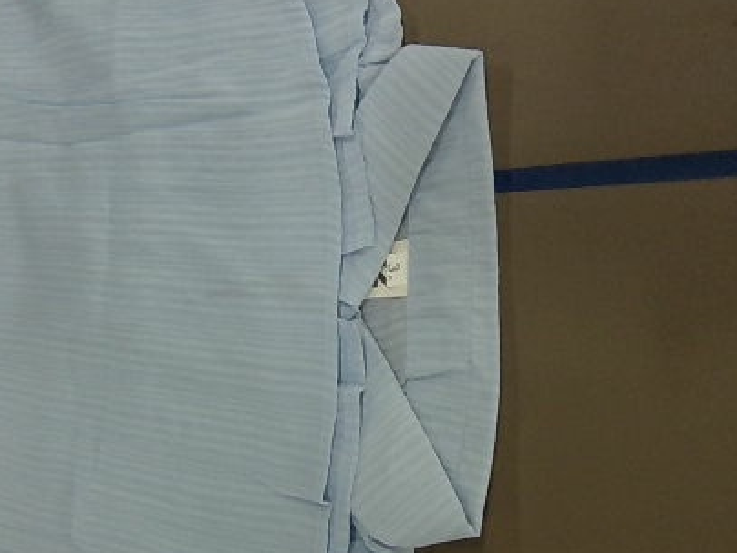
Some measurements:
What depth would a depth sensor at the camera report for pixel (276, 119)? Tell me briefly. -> Looks like 411 mm.
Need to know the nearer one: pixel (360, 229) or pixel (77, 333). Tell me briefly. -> Going with pixel (360, 229).
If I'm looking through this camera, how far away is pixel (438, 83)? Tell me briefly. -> It's roughly 367 mm from the lens.
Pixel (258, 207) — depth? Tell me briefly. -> About 412 mm.
